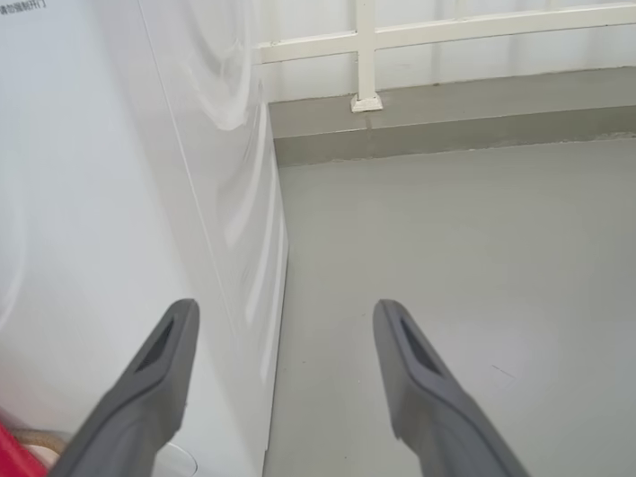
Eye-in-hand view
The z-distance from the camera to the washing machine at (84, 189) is 22.6 cm.
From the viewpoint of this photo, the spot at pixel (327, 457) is 47.1 cm away.
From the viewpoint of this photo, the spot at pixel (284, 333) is 62.7 cm away.
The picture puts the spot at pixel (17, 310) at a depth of 27.7 cm.
